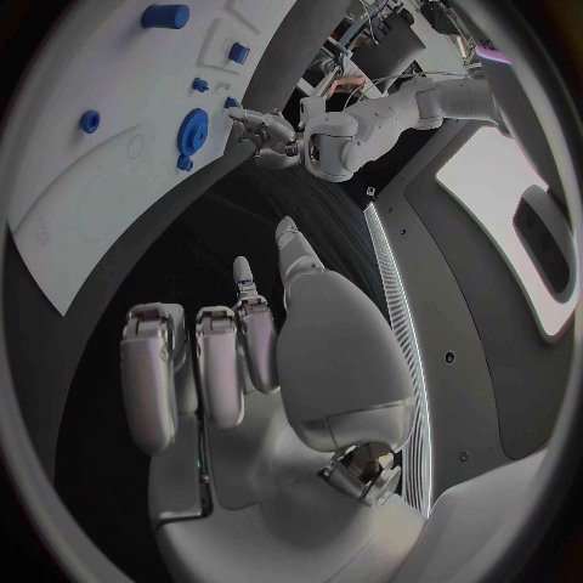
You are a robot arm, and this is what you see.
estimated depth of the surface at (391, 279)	1.7 meters
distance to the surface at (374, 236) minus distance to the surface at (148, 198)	2.1 meters
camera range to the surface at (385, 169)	2.3 meters
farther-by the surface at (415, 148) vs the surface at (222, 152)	1.6 meters
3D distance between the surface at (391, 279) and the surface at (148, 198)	2.1 meters
